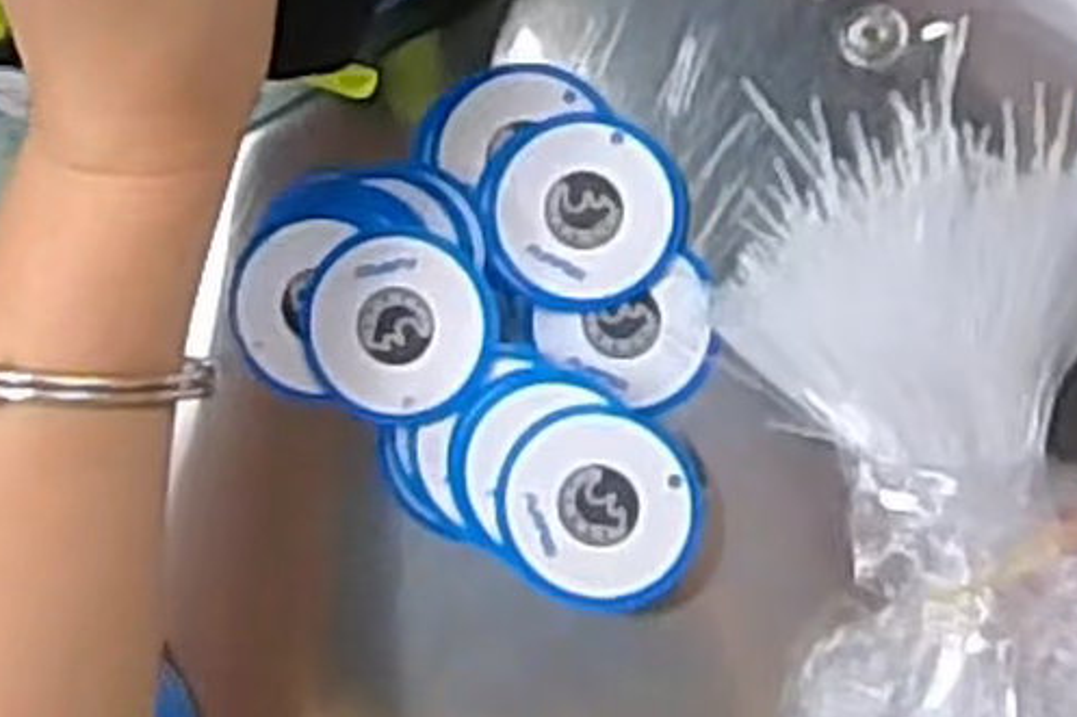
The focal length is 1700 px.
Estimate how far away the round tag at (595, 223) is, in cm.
44.3
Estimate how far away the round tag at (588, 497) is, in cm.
42.3
